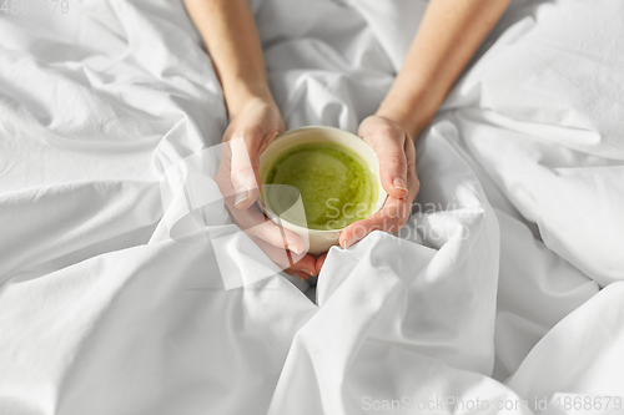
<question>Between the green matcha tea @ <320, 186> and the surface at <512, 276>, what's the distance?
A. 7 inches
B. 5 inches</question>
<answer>A. 7 inches</answer>
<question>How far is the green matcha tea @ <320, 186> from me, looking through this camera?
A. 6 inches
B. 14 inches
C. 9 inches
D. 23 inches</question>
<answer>D. 23 inches</answer>
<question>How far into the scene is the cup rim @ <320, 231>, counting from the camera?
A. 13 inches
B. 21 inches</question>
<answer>B. 21 inches</answer>
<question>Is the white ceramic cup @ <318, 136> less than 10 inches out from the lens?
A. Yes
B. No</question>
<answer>B. No</answer>
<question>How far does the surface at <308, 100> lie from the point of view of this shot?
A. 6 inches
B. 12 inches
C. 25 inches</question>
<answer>C. 25 inches</answer>
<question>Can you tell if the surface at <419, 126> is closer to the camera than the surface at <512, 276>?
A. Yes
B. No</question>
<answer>B. No</answer>
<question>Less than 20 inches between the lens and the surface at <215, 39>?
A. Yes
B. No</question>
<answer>B. No</answer>
